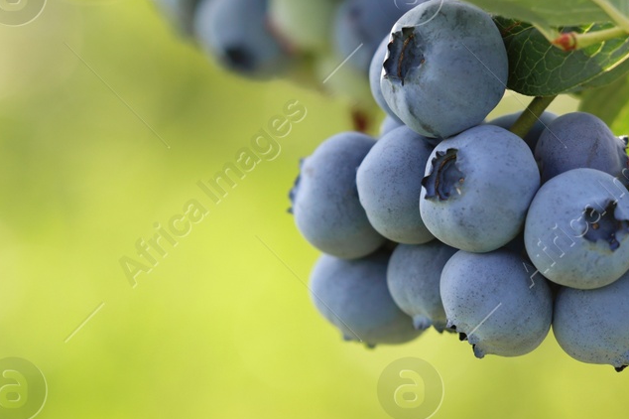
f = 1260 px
<question>depth of the cluster of blueberries at (581, 184)
In millimetres, please. Digits only.</question>
<answer>134</answer>
<question>The ripe blue blueberry at (444, 68) is how far from the single blueberry at (333, 198)? In millimetres, please. Digits only.</question>
<answer>24</answer>
<question>Checking: how far is the point at (423, 92) from my camera right now? In millimetres, please. Digits only.</question>
<answer>139</answer>
<question>Range to the single blueberry at (333, 198)? In millimetres, please. Digits only.</question>
<answer>153</answer>
<question>Checking: how far is the point at (605, 322) from my camera right now? In millimetres, please. Digits only.</question>
<answer>139</answer>
<question>What's the camera's distance to the ripe blue blueberry at (444, 68)? In millimetres, please. Digits only.</question>
<answer>138</answer>
